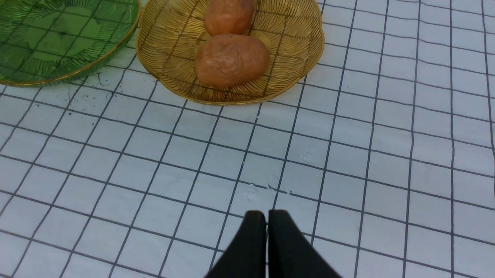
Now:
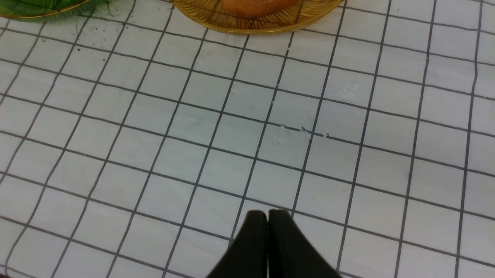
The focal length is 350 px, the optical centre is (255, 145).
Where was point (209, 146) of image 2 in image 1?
[185, 202]
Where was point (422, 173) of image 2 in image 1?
[371, 226]
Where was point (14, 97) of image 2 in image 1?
[7, 157]
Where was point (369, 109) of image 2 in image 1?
[325, 169]
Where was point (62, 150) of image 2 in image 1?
[49, 205]
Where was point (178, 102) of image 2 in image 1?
[159, 162]
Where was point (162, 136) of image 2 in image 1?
[143, 193]
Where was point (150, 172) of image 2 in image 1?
[130, 227]
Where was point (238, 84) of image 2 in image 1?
[213, 147]
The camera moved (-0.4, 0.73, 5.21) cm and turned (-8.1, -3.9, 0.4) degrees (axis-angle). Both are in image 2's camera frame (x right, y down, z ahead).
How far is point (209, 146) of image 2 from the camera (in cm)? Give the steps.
Match in image 1: (185, 202)
Lens distortion: small
Without the rotation = (185, 202) rotated by (8.1, 3.9, -0.4) degrees = (210, 152)
Shift in y = 152 - 146 = 6 px, too small to triangulate
Estimated depth ≈ 35.1 cm
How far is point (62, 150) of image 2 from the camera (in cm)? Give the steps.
Match in image 1: (49, 205)
Lens distortion: small
Without the rotation = (49, 205) rotated by (8.1, 3.9, -0.4) degrees = (83, 155)
Shift in x = 83 - 62 = 21 px
Pixels from centre = 83 - 255 = -172 px
Depth = (focal length * move right - pixels from centre * move ahead) / shift = (350 * (-0.4) - (-172) * 5.21) / 21 = (-140 - (-896.12)) / 21 = 756.12 / 21 = 36.0 cm
